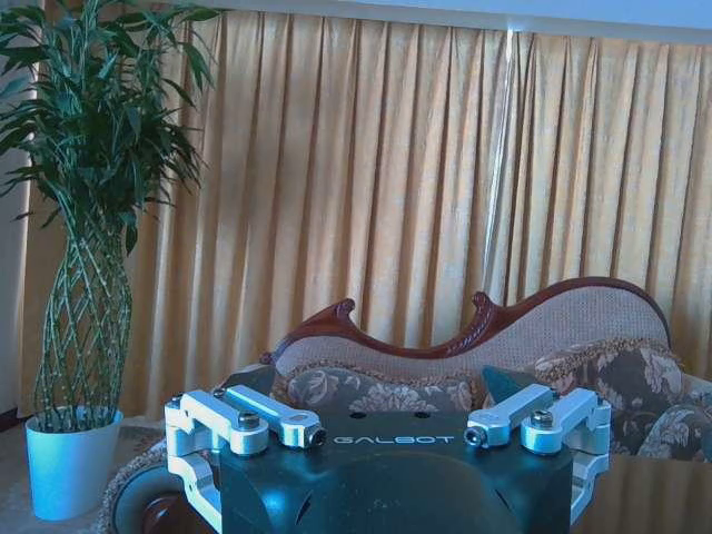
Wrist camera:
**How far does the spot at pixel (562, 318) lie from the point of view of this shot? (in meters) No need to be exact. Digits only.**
1.8

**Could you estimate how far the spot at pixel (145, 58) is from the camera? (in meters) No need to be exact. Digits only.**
1.8

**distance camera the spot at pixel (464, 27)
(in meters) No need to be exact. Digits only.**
2.3

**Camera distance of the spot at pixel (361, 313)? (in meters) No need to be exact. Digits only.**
2.4

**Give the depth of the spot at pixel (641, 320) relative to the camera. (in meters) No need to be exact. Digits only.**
1.8

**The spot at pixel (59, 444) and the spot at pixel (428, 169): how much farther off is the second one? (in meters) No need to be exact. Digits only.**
0.7

